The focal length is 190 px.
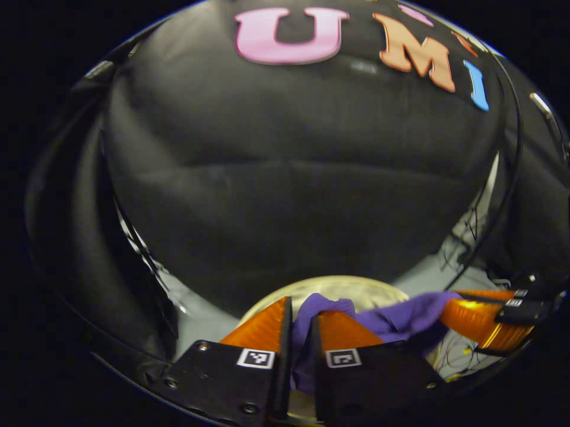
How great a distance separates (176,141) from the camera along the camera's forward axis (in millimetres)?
371

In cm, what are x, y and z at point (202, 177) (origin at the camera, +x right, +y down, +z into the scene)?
(-20.1, -10.0, 42.1)

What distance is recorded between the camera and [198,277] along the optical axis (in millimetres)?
605

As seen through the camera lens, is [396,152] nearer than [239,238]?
Yes

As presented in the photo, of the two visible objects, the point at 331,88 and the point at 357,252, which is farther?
the point at 357,252

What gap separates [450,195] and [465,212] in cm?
18.9

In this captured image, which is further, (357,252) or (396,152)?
(357,252)

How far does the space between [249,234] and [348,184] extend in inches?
12.09

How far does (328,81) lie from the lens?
1.059 feet

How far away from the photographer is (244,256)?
0.562m

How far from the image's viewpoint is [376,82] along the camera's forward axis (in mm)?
311

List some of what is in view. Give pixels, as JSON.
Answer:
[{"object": "purple garment", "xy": [398, 317]}, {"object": "round cream laundry hamper", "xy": [339, 283]}]

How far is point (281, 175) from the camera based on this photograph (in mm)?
439

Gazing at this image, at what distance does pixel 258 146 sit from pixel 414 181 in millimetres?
438

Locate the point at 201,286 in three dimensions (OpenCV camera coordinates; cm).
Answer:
(-32.9, 31.7, 63.6)

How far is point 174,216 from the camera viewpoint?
1.513ft

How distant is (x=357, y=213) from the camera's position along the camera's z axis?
19.94 inches

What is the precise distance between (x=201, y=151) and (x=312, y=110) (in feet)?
0.897
